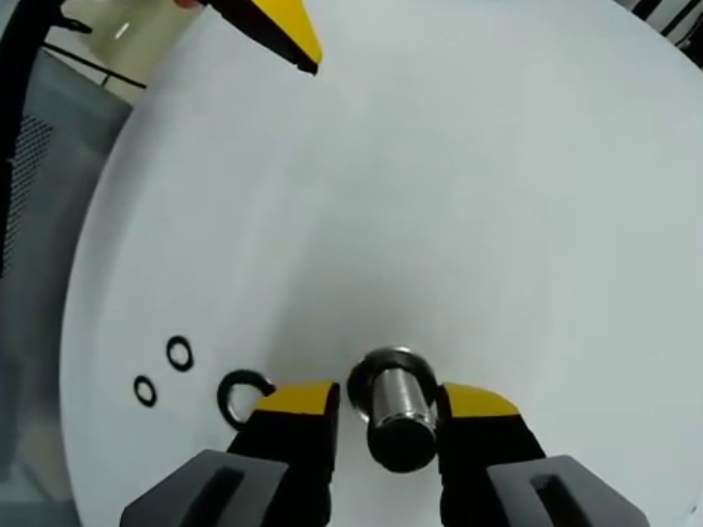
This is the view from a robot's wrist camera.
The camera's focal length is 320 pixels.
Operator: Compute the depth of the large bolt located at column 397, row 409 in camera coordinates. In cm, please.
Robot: 7.8
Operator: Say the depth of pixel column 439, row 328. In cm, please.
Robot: 13.6
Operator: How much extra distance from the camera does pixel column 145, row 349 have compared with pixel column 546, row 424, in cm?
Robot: 2.2
